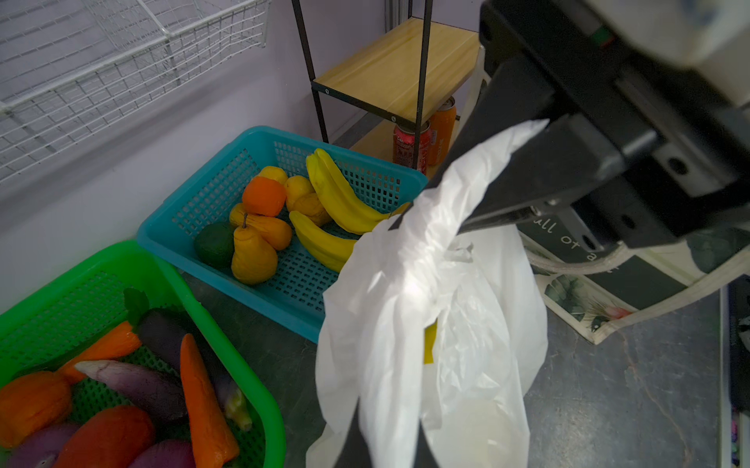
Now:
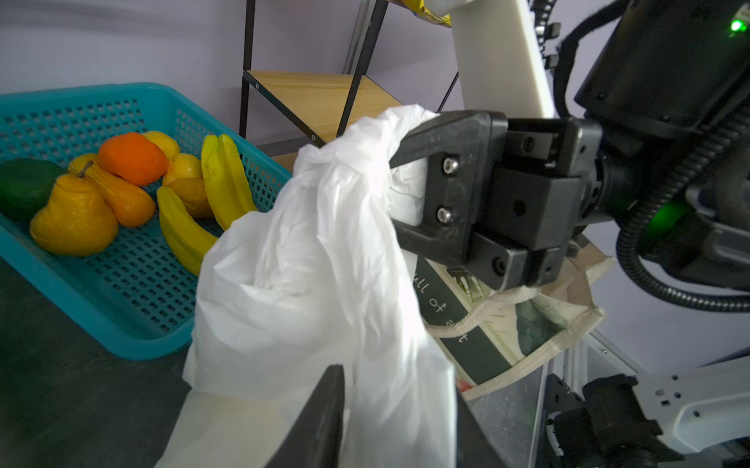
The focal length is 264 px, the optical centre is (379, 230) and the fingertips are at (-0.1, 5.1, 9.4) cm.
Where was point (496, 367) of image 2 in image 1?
[665, 291]
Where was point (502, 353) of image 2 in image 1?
[673, 276]
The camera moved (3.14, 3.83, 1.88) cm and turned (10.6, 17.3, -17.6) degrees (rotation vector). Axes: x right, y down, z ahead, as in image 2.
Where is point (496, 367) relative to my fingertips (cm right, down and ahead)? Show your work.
Match in image 1: (665, 291)
Lens distortion: small, but non-square pixels can throw off triangulation
Estimated depth ≈ 28.7 cm
Right of the camera ≈ 12.7 cm
Down from the camera ≈ 14.0 cm
From the fingertips = (right, down, depth) - fingertips = (12.7, 14.0, 28.7) - (-0.1, 5.1, 9.4) = (12.8, 8.9, 19.3) cm
If I closed now, would that point be between the fingertips? no
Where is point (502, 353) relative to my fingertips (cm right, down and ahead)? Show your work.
Match in image 1: (673, 276)
Lens distortion: small, but non-square pixels can throw off triangulation
Estimated depth ≈ 27.8 cm
Right of the camera ≈ 13.0 cm
Down from the camera ≈ 12.2 cm
From the fingertips = (right, down, depth) - fingertips = (13.0, 12.2, 27.8) - (-0.1, 5.1, 9.4) = (13.1, 7.1, 18.4) cm
If I closed now, would that point be between the fingertips? no
